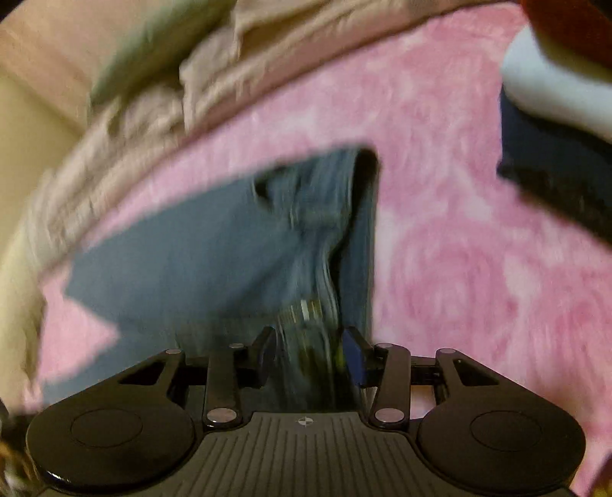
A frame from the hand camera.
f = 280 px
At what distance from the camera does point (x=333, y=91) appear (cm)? 34.4
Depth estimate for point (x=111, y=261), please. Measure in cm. 46.1
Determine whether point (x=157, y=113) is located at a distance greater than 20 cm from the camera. Yes.
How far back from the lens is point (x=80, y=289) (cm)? 52.4
